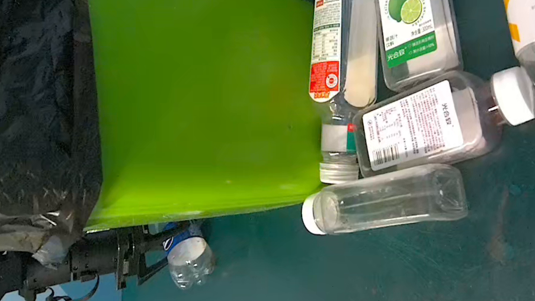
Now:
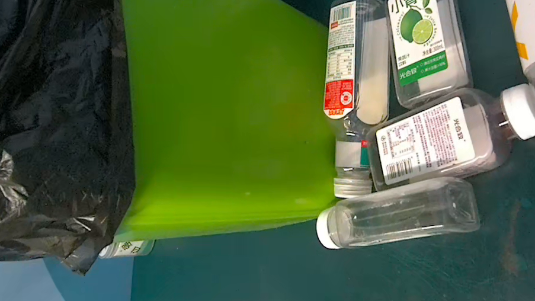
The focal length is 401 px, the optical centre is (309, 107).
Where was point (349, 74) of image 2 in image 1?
[335, 56]
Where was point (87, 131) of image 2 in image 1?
[48, 123]
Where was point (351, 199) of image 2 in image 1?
[337, 185]
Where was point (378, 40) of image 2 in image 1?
[365, 19]
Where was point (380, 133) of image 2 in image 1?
[366, 117]
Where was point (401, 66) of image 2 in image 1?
[389, 46]
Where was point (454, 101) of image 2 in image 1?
[443, 85]
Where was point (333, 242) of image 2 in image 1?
[319, 228]
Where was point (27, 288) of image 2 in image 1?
hidden
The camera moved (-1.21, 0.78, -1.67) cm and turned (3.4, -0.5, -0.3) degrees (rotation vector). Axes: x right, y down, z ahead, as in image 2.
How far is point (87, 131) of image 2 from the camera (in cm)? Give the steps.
In image 1: (48, 123)
Lens distortion: small
Corrected for the turn = (48, 123) rotated by (-3.4, 0.5, 0.3) degrees = (52, 145)
Parallax in x = 52 - 87 = -35 px
Pixels from centre = 52 - 309 = -257 px
Depth = (focal length × move right - pixels from centre × move ahead) / parallax = (401 × (-1.21) - (-257) × (-1.67)) / (-35) = (-485.21 - 429.19) / (-35) = -914.4 / (-35) = 26.1 cm
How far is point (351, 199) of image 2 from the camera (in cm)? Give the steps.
In image 1: (337, 185)
Lens distortion: small, but non-square pixels can throw off triangulation
Estimated depth ≈ 39.4 cm
